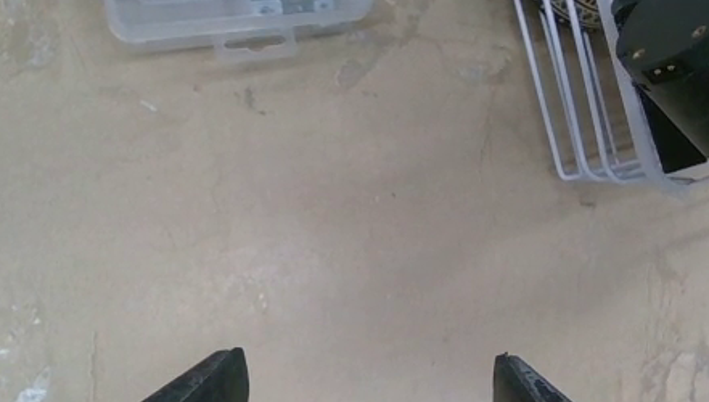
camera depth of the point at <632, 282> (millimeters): 459
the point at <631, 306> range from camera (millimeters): 456
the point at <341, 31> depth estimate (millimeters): 418
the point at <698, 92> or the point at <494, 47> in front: point at <698, 92>
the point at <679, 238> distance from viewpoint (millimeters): 476
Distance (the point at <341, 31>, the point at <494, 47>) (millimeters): 102
